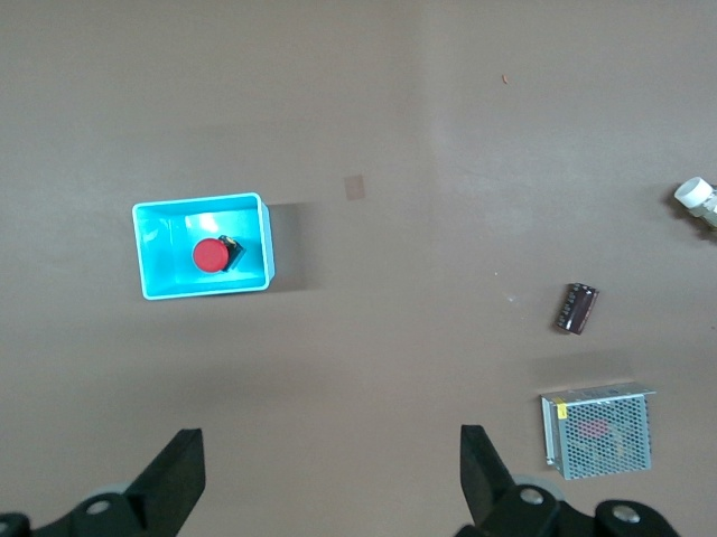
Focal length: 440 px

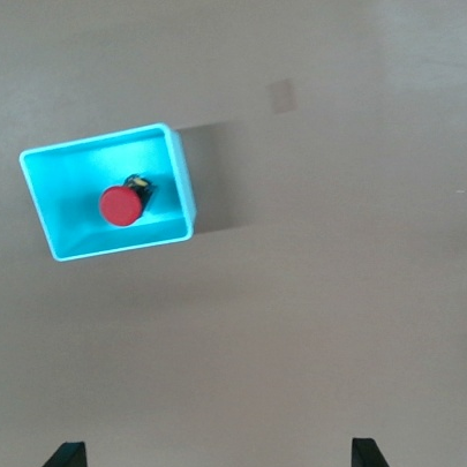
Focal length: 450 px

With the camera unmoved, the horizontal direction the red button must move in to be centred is right.
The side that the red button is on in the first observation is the left.
